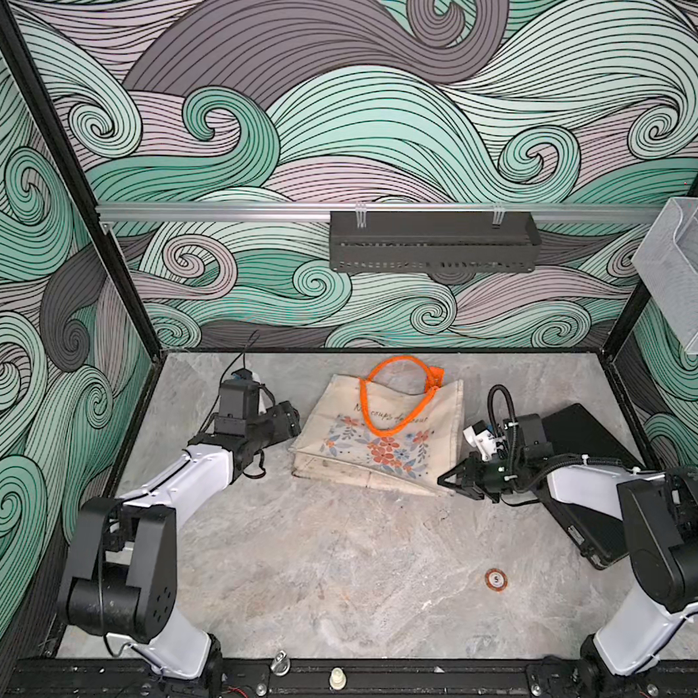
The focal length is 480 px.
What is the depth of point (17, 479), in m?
0.79
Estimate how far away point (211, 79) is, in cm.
81.0
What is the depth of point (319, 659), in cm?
78.3
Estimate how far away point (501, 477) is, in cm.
82.6
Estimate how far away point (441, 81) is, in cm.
80.5
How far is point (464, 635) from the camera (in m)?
0.81
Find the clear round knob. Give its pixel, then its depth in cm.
(282, 666), 75.2 cm
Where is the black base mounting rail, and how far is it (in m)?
(262, 682), 0.755 m
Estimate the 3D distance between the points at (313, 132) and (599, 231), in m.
0.63
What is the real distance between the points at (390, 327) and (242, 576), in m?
0.68
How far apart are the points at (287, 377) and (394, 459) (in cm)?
38.3
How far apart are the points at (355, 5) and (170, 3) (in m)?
0.29
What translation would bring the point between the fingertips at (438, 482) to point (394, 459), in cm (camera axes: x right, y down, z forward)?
-8.4, -3.6, 4.9
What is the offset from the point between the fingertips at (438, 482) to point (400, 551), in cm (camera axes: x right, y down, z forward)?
-7.8, 12.5, -2.9
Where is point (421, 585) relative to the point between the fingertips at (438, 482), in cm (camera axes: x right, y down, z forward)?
-4.2, 17.1, -7.1
